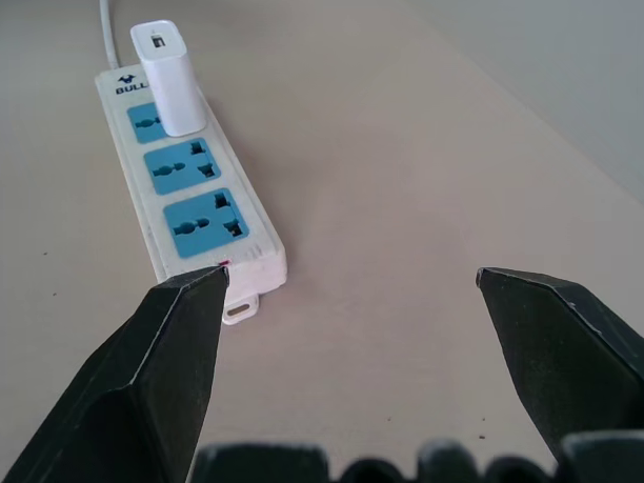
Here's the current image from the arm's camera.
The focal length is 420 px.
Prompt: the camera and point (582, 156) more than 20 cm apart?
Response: Yes

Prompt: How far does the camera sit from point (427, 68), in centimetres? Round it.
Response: 34 cm

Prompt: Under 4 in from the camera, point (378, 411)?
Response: No

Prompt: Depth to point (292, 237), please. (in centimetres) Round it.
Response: 23 cm

